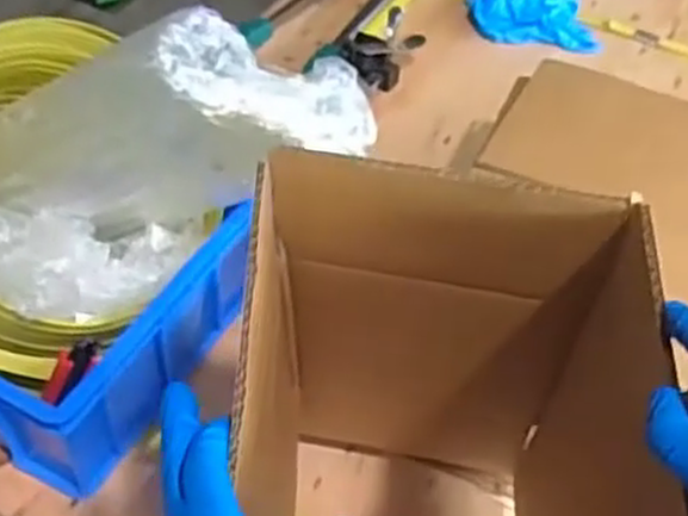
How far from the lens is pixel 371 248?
1.769 ft

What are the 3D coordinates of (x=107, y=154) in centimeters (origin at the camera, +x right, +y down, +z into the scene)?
(-16.3, -7.1, 65.5)

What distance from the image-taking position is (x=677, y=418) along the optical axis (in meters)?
0.370

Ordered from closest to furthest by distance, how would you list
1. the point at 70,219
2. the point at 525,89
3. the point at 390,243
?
the point at 390,243 < the point at 70,219 < the point at 525,89

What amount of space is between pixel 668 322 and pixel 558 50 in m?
0.834

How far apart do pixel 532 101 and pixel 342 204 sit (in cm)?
42.4

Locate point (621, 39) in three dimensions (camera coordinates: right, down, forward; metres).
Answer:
(0.343, -0.267, 1.211)

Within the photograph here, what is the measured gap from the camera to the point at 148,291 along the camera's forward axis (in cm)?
73.2

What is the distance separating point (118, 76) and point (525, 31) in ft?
2.375

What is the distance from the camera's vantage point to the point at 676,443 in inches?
14.22

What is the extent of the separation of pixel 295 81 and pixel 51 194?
204 millimetres

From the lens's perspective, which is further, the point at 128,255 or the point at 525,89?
the point at 525,89

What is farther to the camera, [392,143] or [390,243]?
[392,143]

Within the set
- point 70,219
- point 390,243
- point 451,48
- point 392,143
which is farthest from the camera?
point 451,48

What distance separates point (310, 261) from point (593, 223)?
0.167m

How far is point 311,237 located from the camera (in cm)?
53.9

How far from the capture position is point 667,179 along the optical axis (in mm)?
789

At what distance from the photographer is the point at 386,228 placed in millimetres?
523

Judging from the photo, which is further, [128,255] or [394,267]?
[128,255]

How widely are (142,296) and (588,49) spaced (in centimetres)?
70.0

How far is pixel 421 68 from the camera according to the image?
3.816 feet

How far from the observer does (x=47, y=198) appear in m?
0.710

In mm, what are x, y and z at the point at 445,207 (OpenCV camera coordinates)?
(52, -25, 495)
